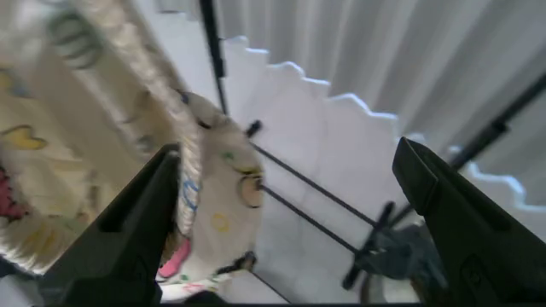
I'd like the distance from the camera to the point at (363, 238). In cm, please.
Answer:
About 108.9 cm from the camera.
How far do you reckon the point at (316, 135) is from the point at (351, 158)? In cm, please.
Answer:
Around 20.1 cm, point to point.
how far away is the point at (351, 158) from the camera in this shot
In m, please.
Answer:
1.287 m, roughly.
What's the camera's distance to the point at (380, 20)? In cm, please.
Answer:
Roughly 109.2 cm.
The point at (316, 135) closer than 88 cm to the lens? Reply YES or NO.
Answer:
NO
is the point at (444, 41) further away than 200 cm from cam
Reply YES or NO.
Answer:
NO
